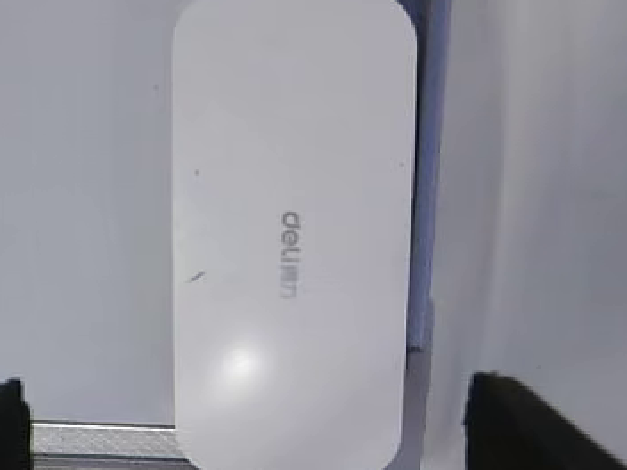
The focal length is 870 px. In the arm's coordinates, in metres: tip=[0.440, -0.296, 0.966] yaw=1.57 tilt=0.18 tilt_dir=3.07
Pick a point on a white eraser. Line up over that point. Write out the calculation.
White eraser: pixel (293, 230)
Spot straight below the gripper: (230, 251)
Offset right in the image ≈ 0.016 m
Offset up in the image ≈ 0.006 m
Image right, in the arm's axes = (cos(yaw), sin(yaw)) = (cos(1.57), sin(1.57)) = (0.001, 1.000)
Image up, in the arm's axes = (-sin(yaw), cos(yaw)) = (-1.000, 0.001)
Move = offset right · image right + offset up · image up = 0.016 · (0.001, 1.000) + 0.006 · (-1.000, 0.001) = (-0.006, 0.016) m
Goal = tip + move = (0.440, -0.296) + (-0.006, 0.016) = (0.434, -0.280) m
Distance to move = √((-0.006)² + 0.016²) = 0.017 m
Lined up to begin with (within 0.02 m)? 0.017 < 0.02, so yes
